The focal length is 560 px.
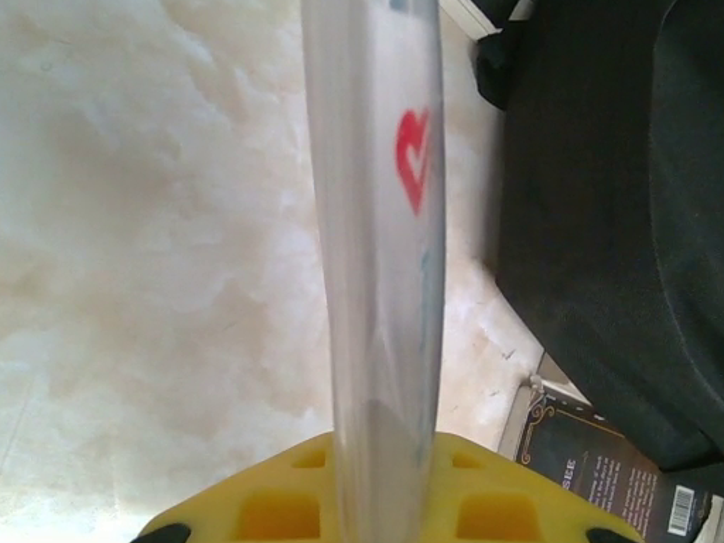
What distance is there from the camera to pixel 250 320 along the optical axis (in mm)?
224

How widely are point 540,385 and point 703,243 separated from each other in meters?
0.130

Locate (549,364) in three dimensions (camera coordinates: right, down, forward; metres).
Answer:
(0.105, 0.052, 0.307)

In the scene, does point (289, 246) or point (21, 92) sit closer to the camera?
point (21, 92)

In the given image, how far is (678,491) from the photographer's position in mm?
363

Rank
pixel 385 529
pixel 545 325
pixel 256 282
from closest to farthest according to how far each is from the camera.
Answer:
pixel 385 529 < pixel 256 282 < pixel 545 325

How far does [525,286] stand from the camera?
0.263 m

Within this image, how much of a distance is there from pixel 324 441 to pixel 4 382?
0.147 m

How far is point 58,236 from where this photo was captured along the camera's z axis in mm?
190

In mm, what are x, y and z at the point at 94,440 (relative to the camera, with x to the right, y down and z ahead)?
(-94, 59, 198)

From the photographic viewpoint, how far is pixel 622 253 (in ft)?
0.669

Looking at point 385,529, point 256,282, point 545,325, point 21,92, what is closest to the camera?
point 385,529

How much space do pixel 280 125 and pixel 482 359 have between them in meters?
0.154

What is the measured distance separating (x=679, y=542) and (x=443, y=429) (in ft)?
0.727

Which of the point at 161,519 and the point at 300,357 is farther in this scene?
the point at 300,357

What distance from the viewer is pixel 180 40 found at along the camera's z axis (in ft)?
0.674

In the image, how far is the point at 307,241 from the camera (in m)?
0.235

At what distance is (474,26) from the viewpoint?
0.864 ft

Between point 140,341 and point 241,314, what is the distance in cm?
3.8

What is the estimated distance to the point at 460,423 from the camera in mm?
280

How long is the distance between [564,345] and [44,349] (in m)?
0.219

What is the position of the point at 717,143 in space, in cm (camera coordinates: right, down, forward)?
(20.9, -7.5, 31.5)

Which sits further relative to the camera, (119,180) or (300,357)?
(300,357)
